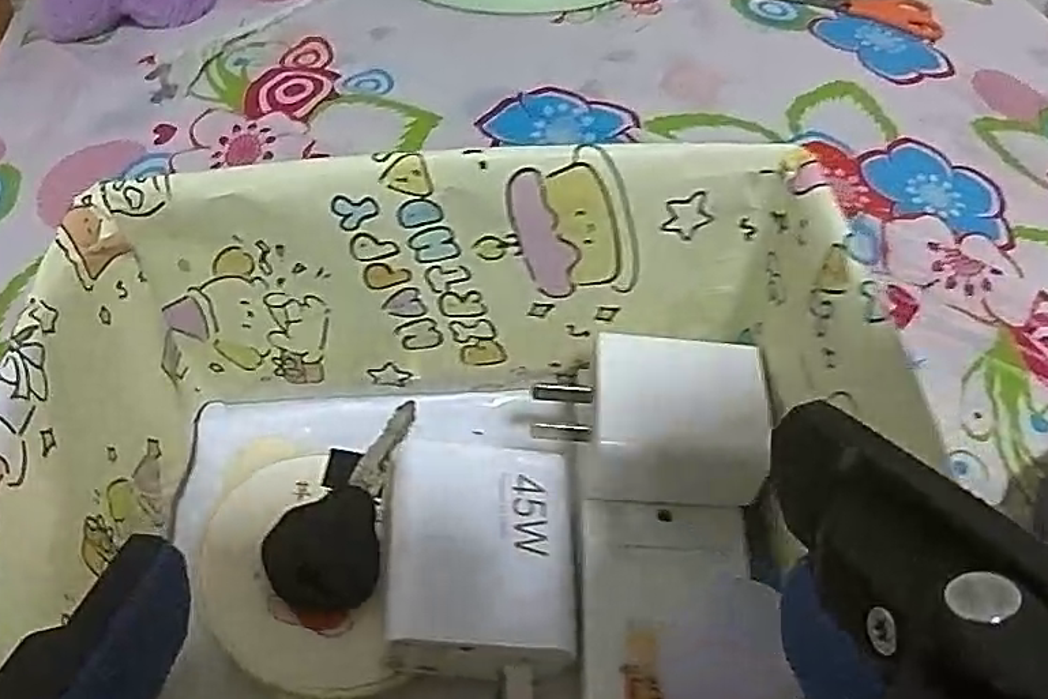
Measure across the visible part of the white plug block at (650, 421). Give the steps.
Actual size ~ 4.2 cm
Edge pixels: (647, 503), (655, 339)
Size in pixels = sqrt((655 - 647)**2 + (503 - 339)**2) = 164 px
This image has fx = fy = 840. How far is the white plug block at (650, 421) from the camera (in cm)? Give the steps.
Distance from the camera = focal length * actual size / size in pixels = 840 * 4.2 / 164 = 21.5 cm
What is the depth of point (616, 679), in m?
0.180
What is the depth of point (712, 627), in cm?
18.6
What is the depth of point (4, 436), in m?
0.154
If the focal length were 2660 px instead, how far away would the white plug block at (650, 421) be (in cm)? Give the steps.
Distance from the camera = focal length * actual size / size in pixels = 2660 * 4.2 / 164 = 68.1 cm
